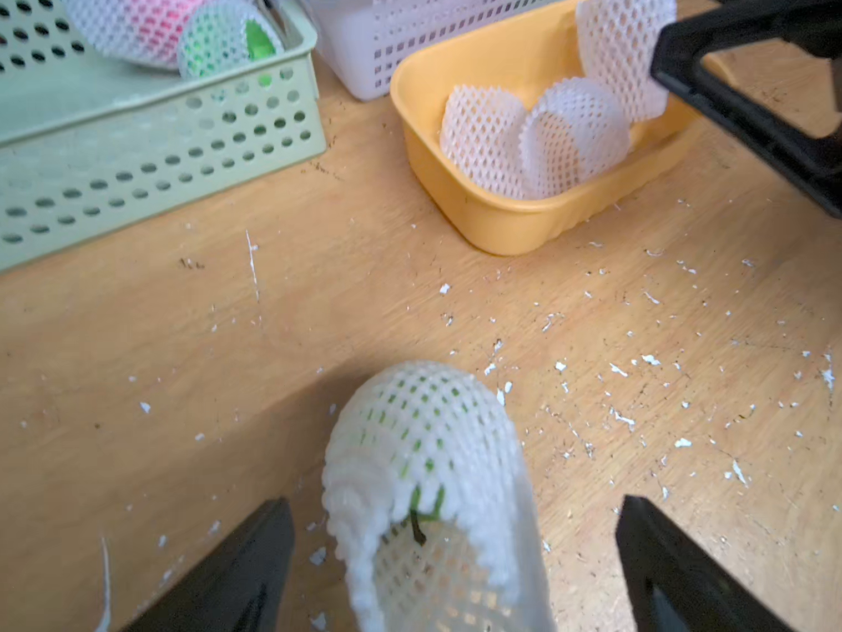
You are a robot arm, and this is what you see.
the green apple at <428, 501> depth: 11.8cm
